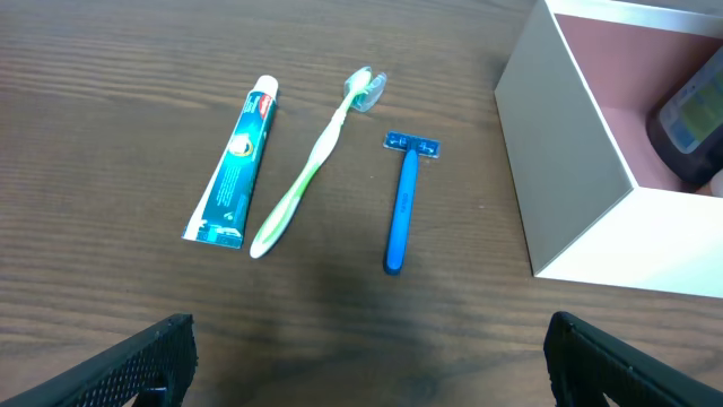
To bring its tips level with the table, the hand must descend 10.8 cm.
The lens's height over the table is 20.4 cm.
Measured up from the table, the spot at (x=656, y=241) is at 5.5 cm.
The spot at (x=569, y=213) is 4.9 cm above the table.
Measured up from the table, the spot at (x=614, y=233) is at 5.9 cm.
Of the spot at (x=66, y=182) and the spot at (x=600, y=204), the spot at (x=66, y=182) is lower.
